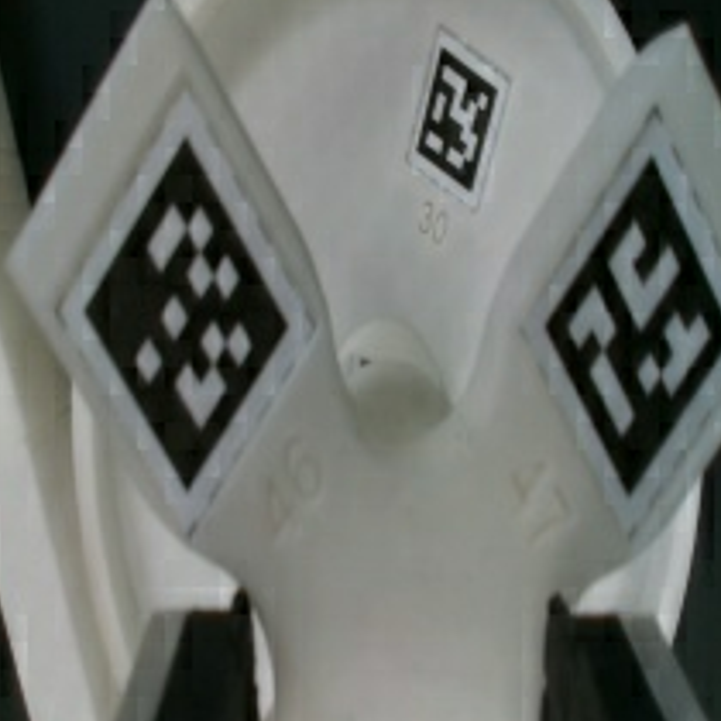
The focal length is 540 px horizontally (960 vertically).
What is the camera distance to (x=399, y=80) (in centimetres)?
18.1

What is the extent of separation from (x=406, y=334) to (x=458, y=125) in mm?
43

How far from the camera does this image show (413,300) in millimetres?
186

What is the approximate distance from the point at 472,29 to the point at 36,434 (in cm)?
15.8

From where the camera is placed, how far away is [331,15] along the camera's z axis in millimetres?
176

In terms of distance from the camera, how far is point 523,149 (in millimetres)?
182

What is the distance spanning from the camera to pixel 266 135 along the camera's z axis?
0.183 meters

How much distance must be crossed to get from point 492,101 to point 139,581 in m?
0.152

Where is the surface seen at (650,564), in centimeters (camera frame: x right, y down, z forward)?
(9.7, 3.9, 18.2)

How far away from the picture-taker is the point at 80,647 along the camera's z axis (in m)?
0.176

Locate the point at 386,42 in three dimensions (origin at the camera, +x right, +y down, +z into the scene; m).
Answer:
(0.008, -0.059, 0.179)

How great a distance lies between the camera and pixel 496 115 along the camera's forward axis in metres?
0.181

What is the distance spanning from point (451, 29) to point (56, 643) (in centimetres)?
17.0

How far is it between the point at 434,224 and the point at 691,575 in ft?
0.382

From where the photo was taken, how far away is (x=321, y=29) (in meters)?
0.177

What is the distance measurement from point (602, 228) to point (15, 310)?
0.176 m

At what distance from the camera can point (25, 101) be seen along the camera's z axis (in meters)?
0.190

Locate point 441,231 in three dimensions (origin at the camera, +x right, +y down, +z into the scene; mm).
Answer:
(28, -25, 185)
